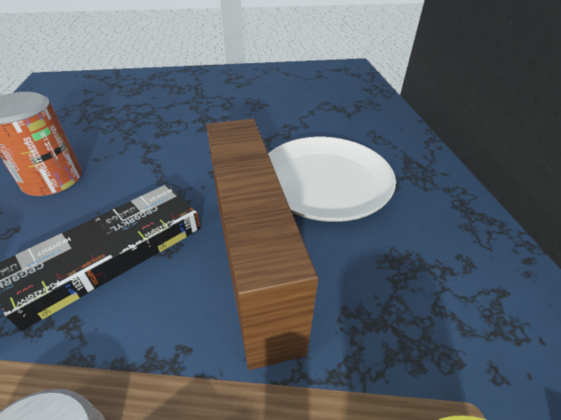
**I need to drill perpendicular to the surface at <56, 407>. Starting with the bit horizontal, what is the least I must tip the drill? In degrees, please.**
90°

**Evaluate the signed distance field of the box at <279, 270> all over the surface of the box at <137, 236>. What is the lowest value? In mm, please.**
25 mm

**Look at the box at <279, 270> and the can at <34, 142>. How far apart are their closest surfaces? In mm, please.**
196 mm

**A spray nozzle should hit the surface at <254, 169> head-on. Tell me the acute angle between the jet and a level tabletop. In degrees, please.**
90°

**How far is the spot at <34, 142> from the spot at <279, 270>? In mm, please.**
350 mm

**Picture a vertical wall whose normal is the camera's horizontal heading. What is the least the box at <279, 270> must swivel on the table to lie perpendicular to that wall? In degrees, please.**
15°

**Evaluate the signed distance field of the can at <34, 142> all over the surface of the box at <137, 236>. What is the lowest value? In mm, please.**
106 mm

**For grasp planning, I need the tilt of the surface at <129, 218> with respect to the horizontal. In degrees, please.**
0°

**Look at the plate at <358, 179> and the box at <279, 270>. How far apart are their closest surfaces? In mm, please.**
6 mm

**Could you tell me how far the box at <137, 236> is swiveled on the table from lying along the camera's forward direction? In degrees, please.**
46°

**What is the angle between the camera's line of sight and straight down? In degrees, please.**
47°

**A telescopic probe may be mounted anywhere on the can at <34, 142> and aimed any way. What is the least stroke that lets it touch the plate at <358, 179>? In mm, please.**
243 mm

